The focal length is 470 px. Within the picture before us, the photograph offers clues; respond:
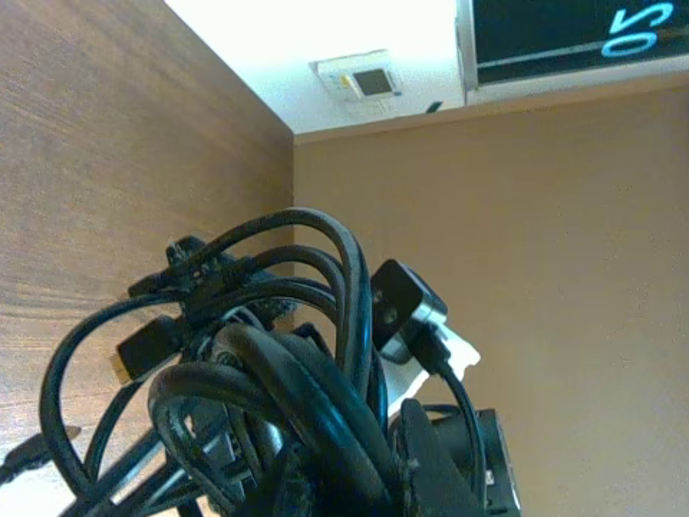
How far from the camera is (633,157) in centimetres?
80.8

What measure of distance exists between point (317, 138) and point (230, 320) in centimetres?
83.2

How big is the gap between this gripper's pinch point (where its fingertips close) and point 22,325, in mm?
425

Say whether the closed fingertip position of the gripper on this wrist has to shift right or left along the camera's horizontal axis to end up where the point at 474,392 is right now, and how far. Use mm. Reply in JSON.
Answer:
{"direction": "right", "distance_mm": 231}

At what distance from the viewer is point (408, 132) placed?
0.971 meters

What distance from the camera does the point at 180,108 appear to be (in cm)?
64.8

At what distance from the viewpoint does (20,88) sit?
0.430 m

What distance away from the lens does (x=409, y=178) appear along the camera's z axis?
95.0cm

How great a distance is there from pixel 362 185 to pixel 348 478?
927 mm

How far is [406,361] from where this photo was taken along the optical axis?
0.235m

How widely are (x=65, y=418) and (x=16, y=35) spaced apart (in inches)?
13.73

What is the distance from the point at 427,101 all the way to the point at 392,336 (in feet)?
2.522

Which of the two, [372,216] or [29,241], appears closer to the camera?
[29,241]

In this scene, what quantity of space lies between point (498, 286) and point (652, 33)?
0.505m

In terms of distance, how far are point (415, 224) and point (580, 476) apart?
529 millimetres

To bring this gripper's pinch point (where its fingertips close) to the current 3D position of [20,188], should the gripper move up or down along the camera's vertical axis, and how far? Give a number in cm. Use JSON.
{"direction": "up", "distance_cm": 9.5}

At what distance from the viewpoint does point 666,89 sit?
809 millimetres

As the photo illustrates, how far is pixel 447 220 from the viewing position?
2.978ft

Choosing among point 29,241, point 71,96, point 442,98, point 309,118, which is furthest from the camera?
point 309,118

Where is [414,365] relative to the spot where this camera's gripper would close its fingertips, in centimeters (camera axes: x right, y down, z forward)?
(3.1, 2.1, 14.1)

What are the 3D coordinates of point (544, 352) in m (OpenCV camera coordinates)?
(0.355, 0.167, 0.803)

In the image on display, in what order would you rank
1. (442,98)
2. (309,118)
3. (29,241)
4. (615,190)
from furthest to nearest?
1. (309,118)
2. (442,98)
3. (615,190)
4. (29,241)

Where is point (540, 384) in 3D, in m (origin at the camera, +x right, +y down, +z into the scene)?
(0.344, 0.220, 0.795)

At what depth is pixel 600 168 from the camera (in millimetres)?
826

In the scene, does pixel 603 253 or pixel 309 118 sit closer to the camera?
pixel 603 253

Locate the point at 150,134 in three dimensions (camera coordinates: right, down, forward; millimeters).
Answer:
(-238, -153, 587)

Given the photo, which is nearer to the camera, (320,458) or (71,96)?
(320,458)
